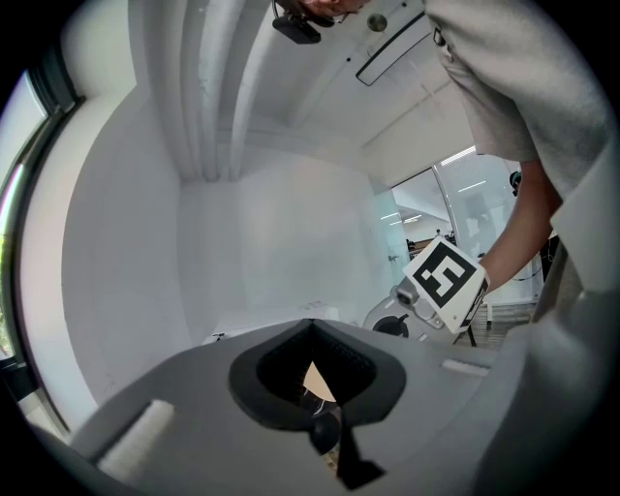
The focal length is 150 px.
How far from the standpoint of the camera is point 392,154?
1915 millimetres

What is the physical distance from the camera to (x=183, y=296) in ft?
2.51

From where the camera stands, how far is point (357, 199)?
173.0 cm

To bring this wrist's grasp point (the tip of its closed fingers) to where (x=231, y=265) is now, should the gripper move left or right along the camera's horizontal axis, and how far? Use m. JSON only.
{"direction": "left", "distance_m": 0.583}

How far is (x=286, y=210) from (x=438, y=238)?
121.6 cm

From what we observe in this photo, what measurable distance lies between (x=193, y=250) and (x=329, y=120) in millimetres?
2258

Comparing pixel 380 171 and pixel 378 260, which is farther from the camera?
pixel 380 171

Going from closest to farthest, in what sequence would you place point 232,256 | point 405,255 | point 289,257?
point 232,256, point 289,257, point 405,255

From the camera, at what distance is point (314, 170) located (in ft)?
4.88

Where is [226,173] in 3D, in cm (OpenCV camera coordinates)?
(-71.0, -62.7, 104.3)

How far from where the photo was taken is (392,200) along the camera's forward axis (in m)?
2.17

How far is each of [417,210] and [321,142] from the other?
2.58 meters

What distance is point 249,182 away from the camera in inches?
44.42

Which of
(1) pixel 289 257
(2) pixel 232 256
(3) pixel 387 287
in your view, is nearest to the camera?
(2) pixel 232 256

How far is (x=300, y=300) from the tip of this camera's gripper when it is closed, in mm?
1141

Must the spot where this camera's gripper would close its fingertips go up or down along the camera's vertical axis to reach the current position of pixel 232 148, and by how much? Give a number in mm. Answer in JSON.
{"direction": "up", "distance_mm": 719}

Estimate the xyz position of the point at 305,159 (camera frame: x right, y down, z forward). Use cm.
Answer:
(-6.0, -99.0, 146.6)

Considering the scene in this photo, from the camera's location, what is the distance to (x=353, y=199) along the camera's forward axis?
169.0cm

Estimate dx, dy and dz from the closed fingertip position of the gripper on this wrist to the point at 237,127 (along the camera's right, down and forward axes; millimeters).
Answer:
(-437, -766, 545)

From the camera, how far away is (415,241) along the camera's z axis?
367.5 cm

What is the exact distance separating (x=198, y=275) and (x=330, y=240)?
1158 mm

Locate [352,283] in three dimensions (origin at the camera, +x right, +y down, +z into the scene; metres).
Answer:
(0.428, 0.364, 1.470)

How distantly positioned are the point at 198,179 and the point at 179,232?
45.2cm

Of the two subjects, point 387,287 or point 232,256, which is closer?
point 232,256

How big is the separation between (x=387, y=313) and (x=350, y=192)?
1741 mm

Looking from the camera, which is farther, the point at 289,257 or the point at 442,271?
the point at 289,257

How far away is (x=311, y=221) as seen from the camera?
135.4 centimetres
